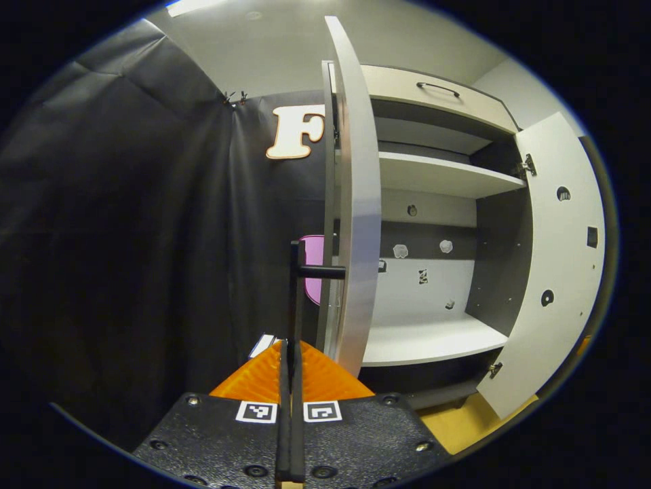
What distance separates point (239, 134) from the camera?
2.593ft

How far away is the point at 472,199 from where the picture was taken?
606 mm

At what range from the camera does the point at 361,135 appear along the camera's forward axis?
13.4cm

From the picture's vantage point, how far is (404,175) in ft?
1.479

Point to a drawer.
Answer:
(435, 95)

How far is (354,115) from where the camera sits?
13.3cm

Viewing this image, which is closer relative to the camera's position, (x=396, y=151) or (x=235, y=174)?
(x=396, y=151)

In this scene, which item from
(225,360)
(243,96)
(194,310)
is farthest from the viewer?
(243,96)

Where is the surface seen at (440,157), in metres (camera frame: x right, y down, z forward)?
(0.392, -0.318, 0.593)

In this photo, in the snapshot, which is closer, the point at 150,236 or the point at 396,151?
the point at 150,236

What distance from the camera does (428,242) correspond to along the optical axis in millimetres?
625

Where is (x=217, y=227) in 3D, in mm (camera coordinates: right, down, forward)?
(-391, -70, 716)

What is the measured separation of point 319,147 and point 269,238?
17.99 inches

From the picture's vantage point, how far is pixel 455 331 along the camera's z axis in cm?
49.3

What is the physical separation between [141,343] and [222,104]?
1012 mm

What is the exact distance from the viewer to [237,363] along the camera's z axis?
780 mm

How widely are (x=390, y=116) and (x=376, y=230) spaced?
1.473 feet

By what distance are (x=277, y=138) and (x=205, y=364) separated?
40.30 inches
